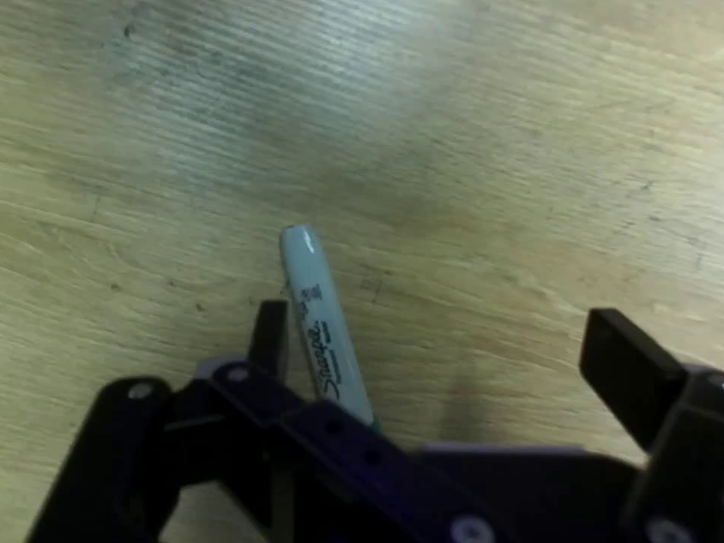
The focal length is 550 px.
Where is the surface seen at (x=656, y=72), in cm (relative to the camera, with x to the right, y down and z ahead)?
(13.2, -8.9, 26.0)

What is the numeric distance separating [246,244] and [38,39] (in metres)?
0.118

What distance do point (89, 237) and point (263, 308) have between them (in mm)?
121

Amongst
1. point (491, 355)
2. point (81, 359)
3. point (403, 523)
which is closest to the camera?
point (403, 523)

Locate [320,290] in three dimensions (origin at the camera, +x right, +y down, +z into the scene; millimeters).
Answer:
(-17, 8, 225)

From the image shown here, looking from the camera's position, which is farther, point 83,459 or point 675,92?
point 675,92

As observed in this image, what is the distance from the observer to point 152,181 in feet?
0.748

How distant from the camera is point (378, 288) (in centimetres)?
24.7

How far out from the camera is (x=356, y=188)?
242mm

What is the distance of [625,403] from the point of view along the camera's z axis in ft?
0.472

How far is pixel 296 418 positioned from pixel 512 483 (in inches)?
1.43

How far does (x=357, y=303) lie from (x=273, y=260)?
0.137 feet

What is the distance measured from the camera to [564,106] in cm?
25.4

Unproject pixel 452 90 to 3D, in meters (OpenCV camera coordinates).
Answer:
(0.039, -0.079, 0.246)

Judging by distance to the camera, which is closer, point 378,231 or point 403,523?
point 403,523

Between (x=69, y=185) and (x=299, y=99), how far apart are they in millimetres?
103

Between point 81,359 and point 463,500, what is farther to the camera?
point 81,359

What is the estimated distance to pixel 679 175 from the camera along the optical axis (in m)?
0.266

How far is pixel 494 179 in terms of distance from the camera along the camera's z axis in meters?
0.252

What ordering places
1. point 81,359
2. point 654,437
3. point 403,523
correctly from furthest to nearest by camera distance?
point 81,359 → point 654,437 → point 403,523

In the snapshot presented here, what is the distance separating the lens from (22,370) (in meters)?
0.225

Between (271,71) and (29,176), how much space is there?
11.0 centimetres

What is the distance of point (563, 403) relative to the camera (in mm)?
266
